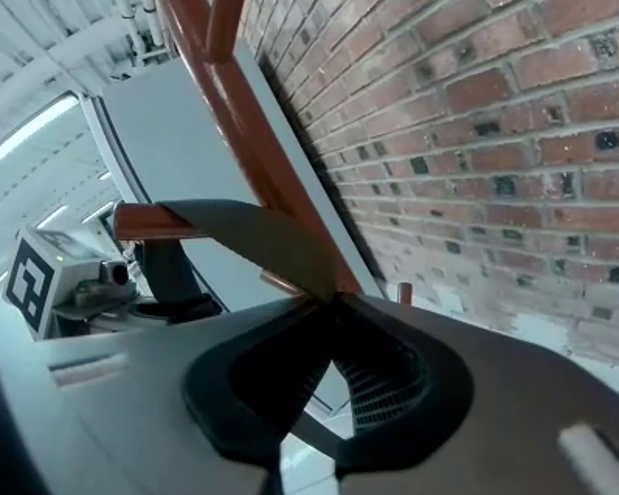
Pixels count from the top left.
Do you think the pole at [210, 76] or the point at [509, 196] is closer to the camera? The pole at [210, 76]
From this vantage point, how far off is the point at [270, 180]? 13.8 centimeters
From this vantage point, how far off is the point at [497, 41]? 16.2 centimeters
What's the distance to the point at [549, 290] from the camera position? 34.7 centimeters
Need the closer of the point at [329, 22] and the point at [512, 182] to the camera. The point at [512, 182]
